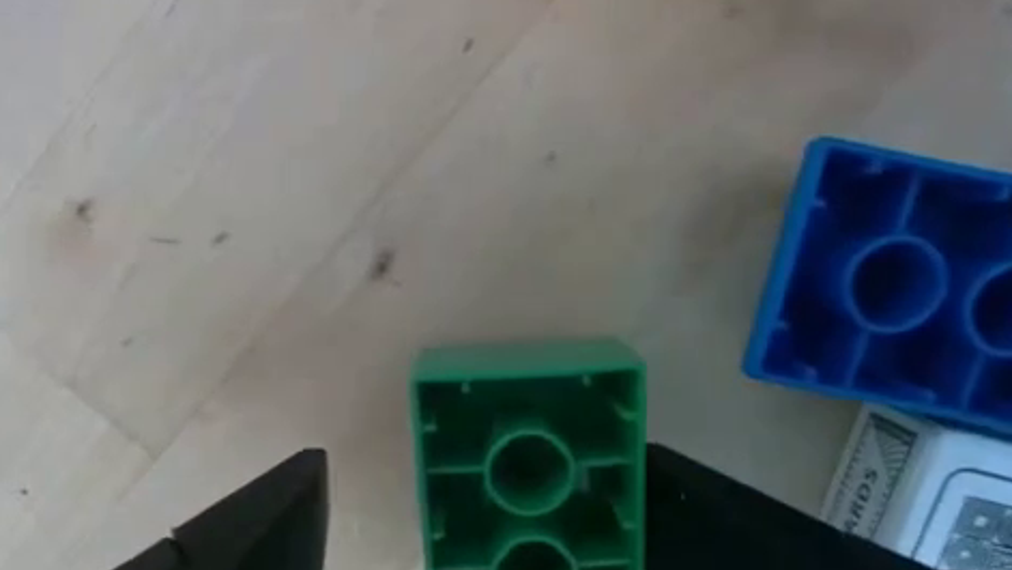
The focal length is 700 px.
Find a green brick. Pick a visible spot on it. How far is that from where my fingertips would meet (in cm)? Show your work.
Where the fingertips would meet: at (476, 468), depth ≈ 11.0 cm
Green brick: at (527, 411), depth ≈ 9.9 cm
Ahead = object depth − fingertip depth = 9.9 − 11.0 = -1.1 cm
Right of the fingertips ≈ 0.6 cm
Down from the fingertips ≈ -1.0 cm
Distance = √(ahead² + right² + down²) = √((-1.1)² + 0.6² + (-1.0)²) = 1.6 cm
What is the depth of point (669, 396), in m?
0.115
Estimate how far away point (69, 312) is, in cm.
11.9
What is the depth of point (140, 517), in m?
0.126
